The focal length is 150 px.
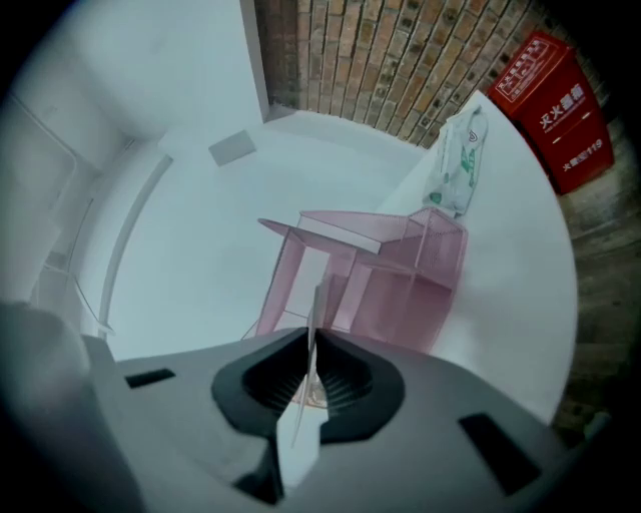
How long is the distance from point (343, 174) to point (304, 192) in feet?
0.70

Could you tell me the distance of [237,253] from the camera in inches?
23.36

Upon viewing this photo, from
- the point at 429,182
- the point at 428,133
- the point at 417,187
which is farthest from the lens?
the point at 428,133

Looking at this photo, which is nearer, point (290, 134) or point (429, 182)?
point (429, 182)

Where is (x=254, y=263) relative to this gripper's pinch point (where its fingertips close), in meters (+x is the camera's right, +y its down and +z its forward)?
(-0.241, -0.025, 0.482)

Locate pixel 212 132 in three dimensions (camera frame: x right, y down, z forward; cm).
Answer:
(-52.8, -63.3, 55.4)

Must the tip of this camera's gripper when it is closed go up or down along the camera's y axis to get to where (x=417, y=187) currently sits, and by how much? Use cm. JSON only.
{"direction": "up", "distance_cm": 22.5}

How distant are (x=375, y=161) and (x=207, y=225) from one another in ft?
2.65

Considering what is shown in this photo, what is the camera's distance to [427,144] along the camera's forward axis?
0.52 metres

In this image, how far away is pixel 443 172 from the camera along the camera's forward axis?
0.593 ft

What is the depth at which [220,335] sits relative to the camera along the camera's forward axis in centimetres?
52.3

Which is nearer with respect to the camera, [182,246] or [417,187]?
[417,187]

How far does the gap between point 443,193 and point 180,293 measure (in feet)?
3.06

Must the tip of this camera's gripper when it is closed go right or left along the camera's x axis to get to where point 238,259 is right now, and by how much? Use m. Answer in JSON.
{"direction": "left", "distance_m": 0.313}

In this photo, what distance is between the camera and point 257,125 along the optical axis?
570mm

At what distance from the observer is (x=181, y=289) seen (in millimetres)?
548

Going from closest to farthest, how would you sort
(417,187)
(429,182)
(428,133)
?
(429,182) → (417,187) → (428,133)

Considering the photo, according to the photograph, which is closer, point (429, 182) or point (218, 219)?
point (429, 182)

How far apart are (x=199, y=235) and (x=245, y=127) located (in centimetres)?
57.2

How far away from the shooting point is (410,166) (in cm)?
55.3

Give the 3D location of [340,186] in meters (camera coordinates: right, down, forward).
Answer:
(0.115, -0.331, 0.680)

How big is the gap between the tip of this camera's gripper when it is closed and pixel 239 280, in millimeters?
557

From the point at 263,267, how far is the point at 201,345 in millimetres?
453

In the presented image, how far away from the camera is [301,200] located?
0.66 metres

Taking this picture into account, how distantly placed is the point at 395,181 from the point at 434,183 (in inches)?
18.43

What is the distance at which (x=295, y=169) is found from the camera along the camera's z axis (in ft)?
2.27

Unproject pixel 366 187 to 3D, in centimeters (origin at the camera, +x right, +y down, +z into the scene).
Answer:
(24.5, -33.4, 68.2)
